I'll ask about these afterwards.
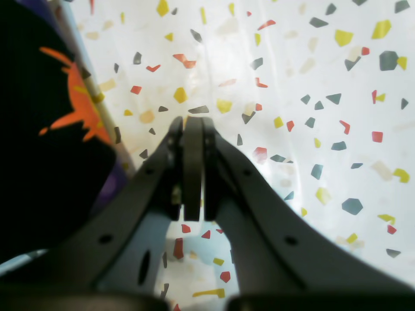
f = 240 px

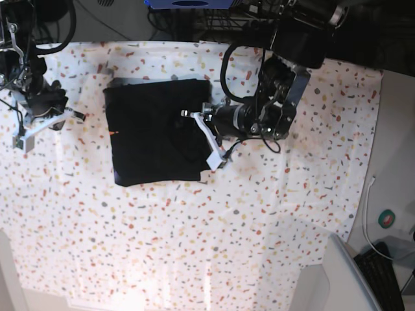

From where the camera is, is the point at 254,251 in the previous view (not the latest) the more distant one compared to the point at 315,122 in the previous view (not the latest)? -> No.
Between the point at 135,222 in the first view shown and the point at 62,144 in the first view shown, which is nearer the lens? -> point at 135,222 in the first view shown
